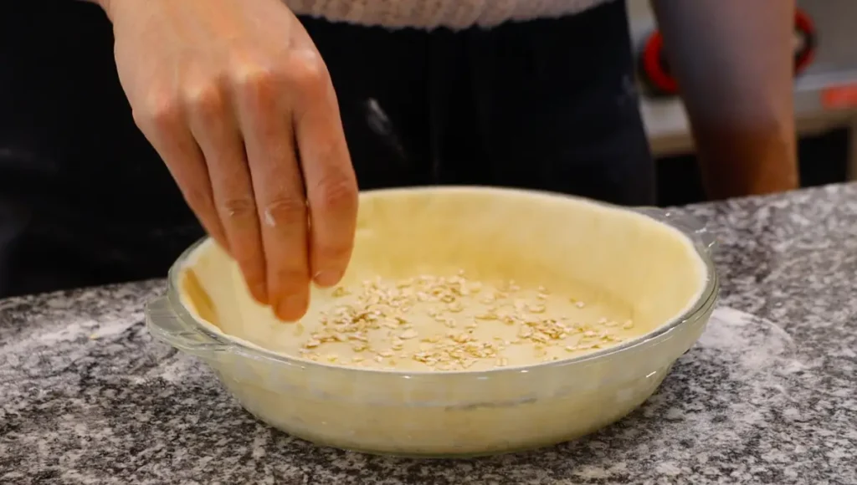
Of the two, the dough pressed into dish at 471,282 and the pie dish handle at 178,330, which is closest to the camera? the pie dish handle
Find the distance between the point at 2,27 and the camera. approx. 79.0cm
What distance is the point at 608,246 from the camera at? approx. 66.9cm
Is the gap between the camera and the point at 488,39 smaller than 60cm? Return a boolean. false
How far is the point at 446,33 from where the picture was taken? approx. 81.4cm
